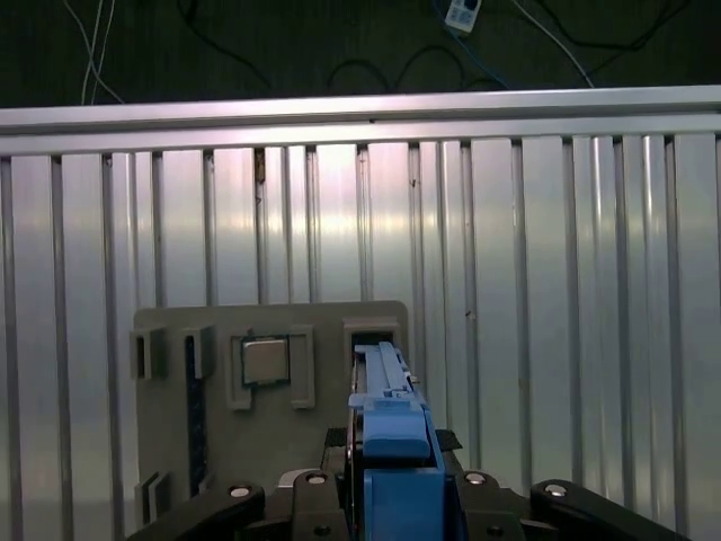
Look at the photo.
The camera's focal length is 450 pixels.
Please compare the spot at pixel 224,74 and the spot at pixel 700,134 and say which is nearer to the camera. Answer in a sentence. The spot at pixel 700,134 is nearer the lens.
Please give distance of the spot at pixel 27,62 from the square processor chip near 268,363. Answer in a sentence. I'd say 1.374 m.
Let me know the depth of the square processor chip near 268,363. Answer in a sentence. I'd say 0.327 m.
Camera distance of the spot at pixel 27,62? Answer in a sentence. The camera is 1.204 m from the spot at pixel 27,62.
